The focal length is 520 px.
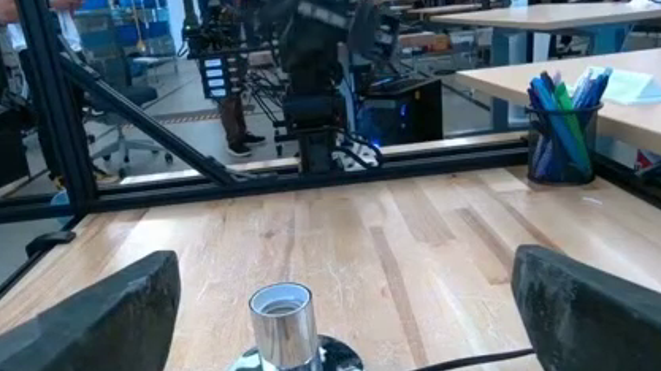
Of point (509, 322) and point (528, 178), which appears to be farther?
point (528, 178)

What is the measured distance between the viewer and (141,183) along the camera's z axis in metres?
0.795

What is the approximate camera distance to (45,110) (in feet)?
2.271

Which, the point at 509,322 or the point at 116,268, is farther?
the point at 116,268

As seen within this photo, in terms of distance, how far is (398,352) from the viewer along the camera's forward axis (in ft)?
1.259

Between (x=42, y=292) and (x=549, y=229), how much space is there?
1.768ft

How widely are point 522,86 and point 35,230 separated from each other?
2.770ft

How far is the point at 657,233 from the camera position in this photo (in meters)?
0.522

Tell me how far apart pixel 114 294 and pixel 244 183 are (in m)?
0.682

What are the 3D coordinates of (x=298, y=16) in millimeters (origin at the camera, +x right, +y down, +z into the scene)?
(-36, -186, 570)

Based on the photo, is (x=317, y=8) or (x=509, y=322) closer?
(x=509, y=322)

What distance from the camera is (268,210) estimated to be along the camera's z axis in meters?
0.695

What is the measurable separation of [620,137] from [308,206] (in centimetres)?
40.2

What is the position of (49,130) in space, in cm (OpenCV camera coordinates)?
(-39.6, -7.7, 70.4)

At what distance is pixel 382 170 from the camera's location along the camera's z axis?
2.494 feet

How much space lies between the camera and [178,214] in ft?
2.325

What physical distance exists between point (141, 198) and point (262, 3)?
357 millimetres

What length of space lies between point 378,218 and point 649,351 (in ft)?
1.825

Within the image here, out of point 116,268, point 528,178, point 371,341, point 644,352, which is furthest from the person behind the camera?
point 528,178

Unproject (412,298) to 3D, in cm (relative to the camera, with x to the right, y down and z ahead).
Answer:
(7.1, 9.8, 45.1)

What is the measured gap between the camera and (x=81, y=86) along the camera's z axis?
0.698 meters

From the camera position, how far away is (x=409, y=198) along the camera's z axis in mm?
682

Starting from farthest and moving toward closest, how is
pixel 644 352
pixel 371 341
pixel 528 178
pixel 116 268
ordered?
1. pixel 528 178
2. pixel 116 268
3. pixel 371 341
4. pixel 644 352
